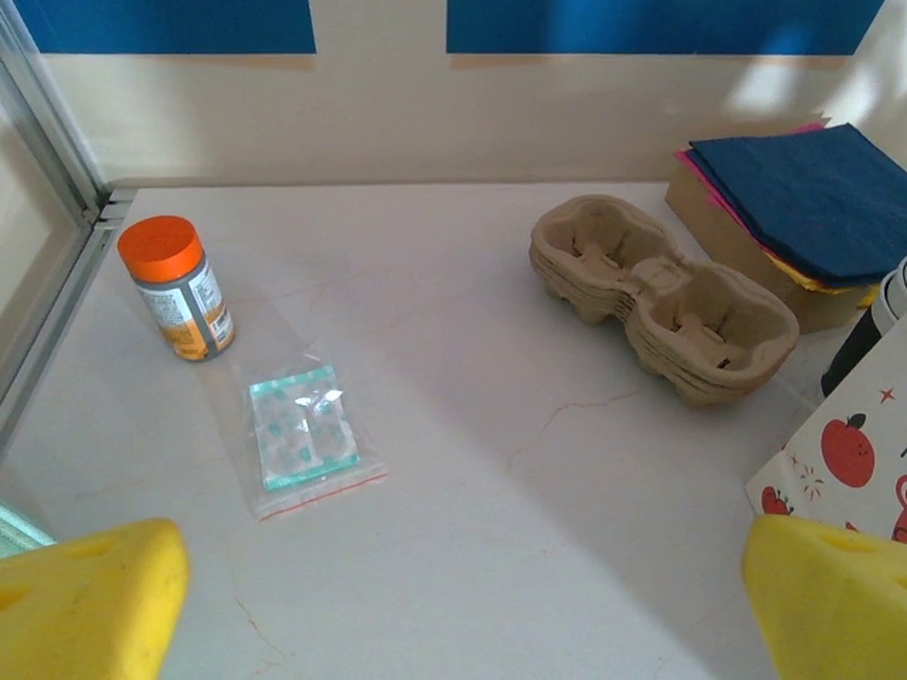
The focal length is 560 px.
Query: At what distance from the camera does the cardboard cup carrier appear?
Result: Roughly 42 centimeters.
Query: Do I correct left or right to get aligned with the cardboard cup carrier?
Result: Right!
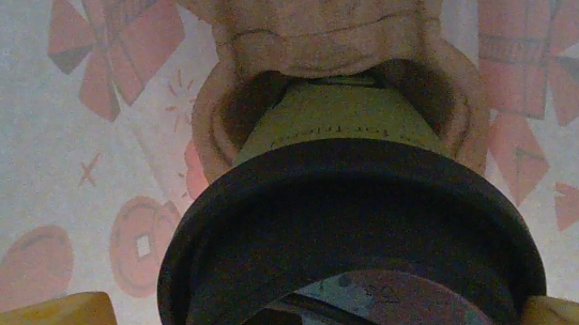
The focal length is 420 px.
Query: At what distance from the camera does the black lid seen at (346, 267) appear?
Result: Roughly 8 centimeters.
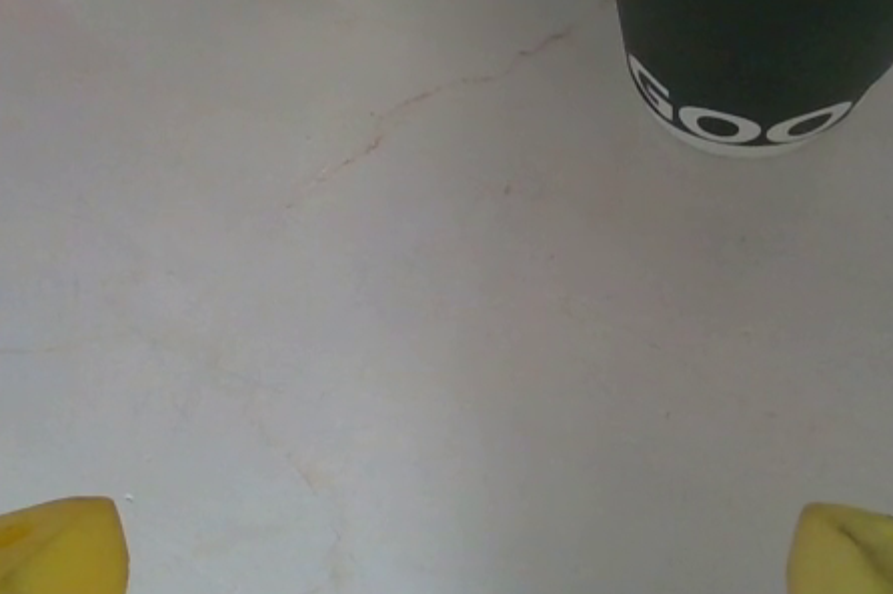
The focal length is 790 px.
Query: At what distance from the camera does the paper cup seen at (771, 3) appear?
Result: Roughly 13 centimeters.
